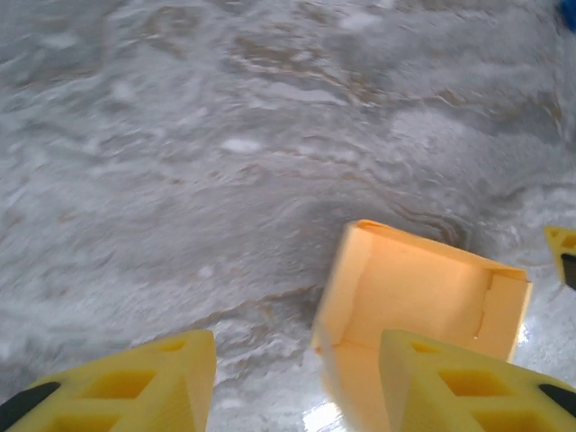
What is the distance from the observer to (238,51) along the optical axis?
1.023ft

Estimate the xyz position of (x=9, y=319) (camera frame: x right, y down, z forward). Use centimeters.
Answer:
(-23.7, 8.7, 29.3)

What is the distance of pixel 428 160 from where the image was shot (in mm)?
322

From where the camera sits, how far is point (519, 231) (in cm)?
32.7

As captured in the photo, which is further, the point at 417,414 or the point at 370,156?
the point at 370,156

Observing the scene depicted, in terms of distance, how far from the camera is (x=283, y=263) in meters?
0.31

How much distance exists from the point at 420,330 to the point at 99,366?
29.9 cm

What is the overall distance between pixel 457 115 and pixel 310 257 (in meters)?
0.19

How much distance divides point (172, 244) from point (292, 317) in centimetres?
12.2

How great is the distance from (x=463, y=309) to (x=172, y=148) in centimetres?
29.7

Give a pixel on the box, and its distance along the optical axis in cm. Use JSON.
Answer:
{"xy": [414, 297], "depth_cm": 31.6}

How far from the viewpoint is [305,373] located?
30.9 cm

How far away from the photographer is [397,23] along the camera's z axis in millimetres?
323

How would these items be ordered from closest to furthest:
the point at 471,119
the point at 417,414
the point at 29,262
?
the point at 417,414
the point at 29,262
the point at 471,119

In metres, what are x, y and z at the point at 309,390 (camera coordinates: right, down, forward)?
(0.015, 0.153, 0.309)

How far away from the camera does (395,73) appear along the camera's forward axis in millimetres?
322

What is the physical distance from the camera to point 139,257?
302 mm

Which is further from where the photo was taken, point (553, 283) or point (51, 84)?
point (553, 283)
